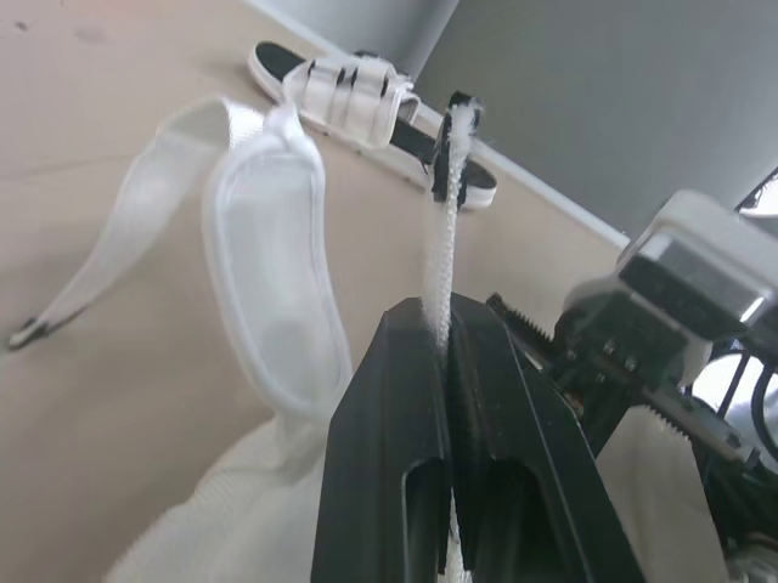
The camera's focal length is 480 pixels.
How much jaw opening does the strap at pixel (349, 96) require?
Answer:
9.7cm
